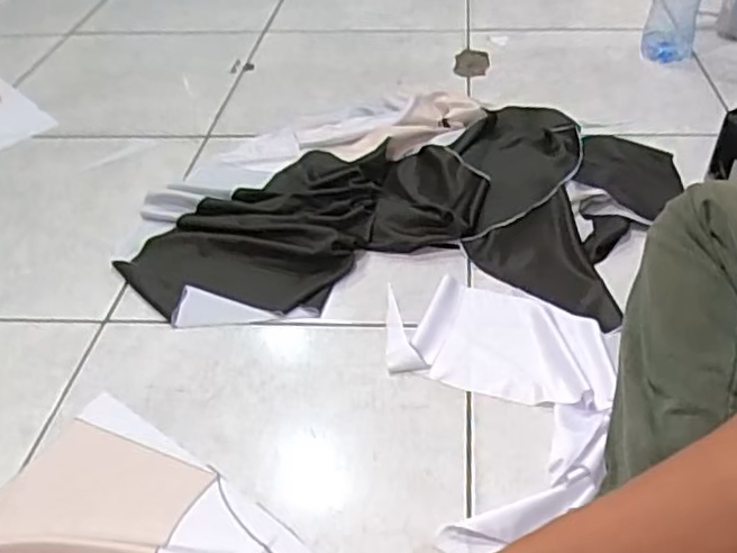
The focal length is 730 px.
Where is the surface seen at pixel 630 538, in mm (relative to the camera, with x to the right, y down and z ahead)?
(148, 147, 415)

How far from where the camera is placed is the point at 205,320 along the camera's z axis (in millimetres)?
808

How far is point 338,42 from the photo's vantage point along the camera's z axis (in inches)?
53.19

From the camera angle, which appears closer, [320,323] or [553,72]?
[320,323]

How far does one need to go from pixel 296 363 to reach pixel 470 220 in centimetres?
26.5

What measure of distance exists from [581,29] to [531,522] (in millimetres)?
1020

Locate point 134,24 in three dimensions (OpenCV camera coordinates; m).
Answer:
(-0.473, -0.512, 1.480)

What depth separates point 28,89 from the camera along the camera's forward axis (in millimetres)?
1296

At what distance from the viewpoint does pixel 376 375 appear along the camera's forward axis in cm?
72.9

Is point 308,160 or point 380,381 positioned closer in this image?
point 380,381

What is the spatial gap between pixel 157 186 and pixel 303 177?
0.21 m

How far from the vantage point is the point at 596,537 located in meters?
0.42

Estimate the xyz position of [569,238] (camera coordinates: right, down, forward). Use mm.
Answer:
(234, -44, 837)

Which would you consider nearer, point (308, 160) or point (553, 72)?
point (308, 160)

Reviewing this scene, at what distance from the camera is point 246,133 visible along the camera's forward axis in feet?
3.72

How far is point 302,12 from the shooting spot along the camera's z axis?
1424mm

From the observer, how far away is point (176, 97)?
119.5 cm

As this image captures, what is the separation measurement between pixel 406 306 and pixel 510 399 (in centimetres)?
16.7

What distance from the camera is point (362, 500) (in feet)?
2.07

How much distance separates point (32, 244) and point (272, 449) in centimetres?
47.2

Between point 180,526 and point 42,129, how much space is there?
0.80m

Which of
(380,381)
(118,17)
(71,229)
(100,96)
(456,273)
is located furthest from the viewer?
(118,17)

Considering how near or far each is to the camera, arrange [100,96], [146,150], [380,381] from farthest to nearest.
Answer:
[100,96]
[146,150]
[380,381]
